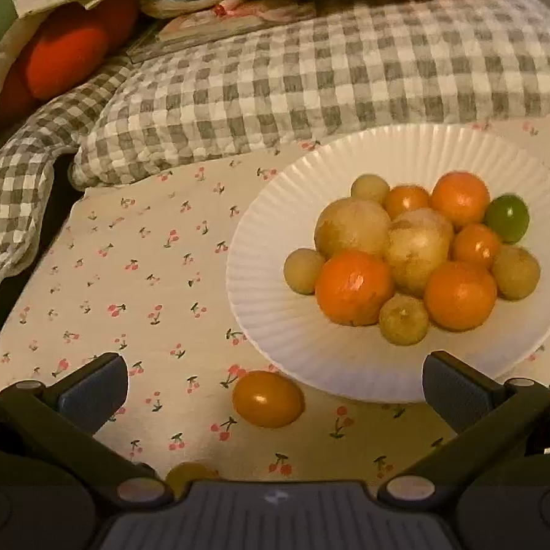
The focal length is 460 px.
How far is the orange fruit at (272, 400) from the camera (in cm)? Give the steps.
True size: about 4.0 cm
Endpoints: (231, 395), (304, 404)
Apparent size = sqrt((304 - 231)^2 + (404 - 395)^2) = 74 px
Depth = focal length * true size / apparent size = 460 * 4.0 / 74 = 24.9 cm
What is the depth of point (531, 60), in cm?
32.6
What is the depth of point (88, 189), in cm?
47.8
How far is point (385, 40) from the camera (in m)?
0.376
